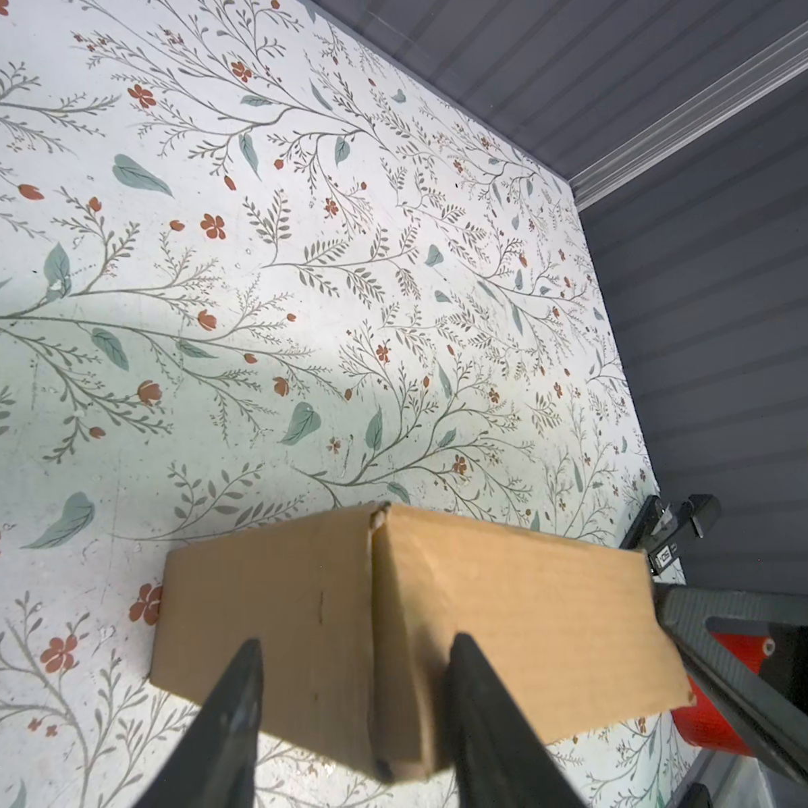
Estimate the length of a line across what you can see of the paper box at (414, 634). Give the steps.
Physical size ≈ 18.2 cm
Opposite edges: (173, 692), (649, 579)
Size in pixels = sqrt((649 - 173)^2 + (692 - 579)^2) = 489 px
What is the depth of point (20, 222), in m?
0.21
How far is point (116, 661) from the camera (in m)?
0.19
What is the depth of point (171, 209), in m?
0.26
